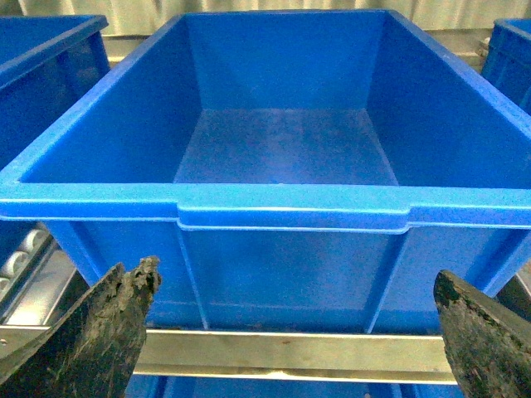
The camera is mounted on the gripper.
remaining gripper advance to the box at x=291, y=203?
(a) 482 mm
(b) 66 mm
(c) 248 mm
(d) 128 mm
b
